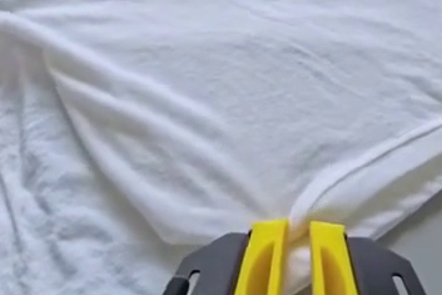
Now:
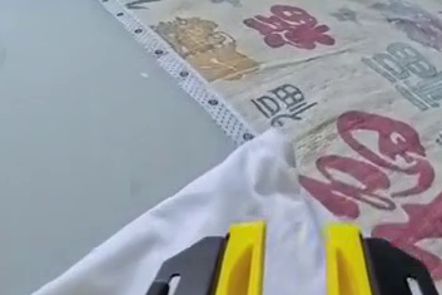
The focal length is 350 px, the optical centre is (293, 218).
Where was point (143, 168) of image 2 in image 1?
out of view
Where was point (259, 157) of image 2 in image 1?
out of view
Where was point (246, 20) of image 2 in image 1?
out of view
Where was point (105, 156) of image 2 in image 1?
out of view
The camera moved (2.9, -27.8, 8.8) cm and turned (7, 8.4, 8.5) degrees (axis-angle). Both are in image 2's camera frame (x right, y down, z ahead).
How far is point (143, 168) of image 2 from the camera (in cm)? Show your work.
Match in image 1: out of view, so can't triangulate
Depth ≈ 27.0 cm
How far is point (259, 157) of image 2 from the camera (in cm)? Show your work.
Match in image 1: out of view, so can't triangulate
Depth ≈ 26.8 cm
